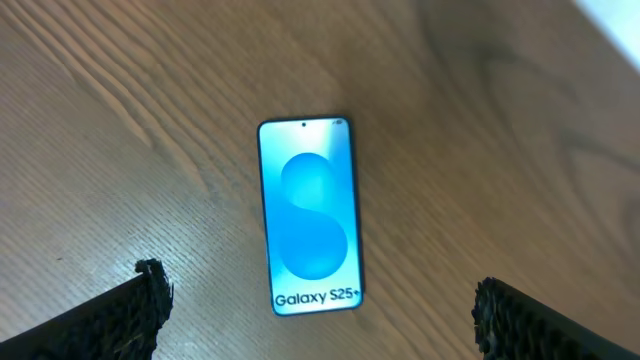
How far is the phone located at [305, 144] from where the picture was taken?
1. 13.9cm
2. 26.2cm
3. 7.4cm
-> 2. 26.2cm
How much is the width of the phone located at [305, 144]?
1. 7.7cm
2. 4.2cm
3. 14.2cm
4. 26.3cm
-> 1. 7.7cm
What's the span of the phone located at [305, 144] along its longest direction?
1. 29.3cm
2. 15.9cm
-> 2. 15.9cm
